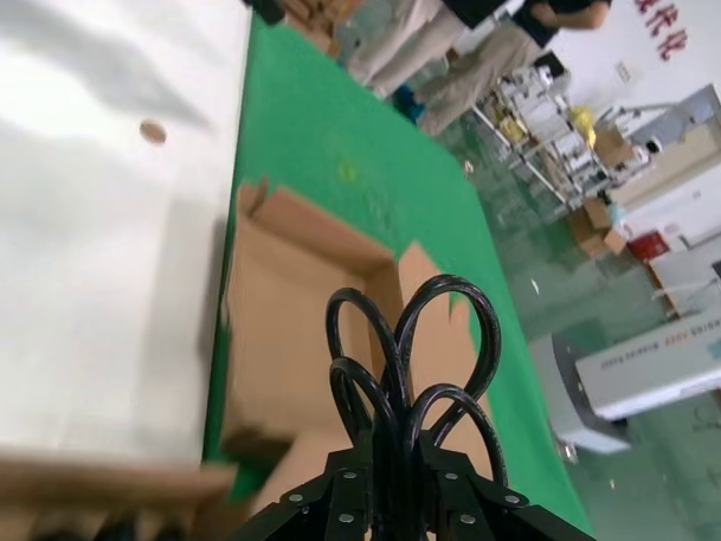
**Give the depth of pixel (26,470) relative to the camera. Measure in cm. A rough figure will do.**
Approximately 22 centimeters.

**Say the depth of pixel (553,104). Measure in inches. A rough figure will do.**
Approximately 159 inches.

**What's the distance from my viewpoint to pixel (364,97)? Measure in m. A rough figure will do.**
Approximately 0.87 meters.

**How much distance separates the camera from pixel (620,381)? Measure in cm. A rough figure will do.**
Approximately 218 centimeters.

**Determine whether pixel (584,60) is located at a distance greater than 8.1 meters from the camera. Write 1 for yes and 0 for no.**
0

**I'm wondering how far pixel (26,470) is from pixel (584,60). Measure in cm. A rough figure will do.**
Approximately 590 centimeters.

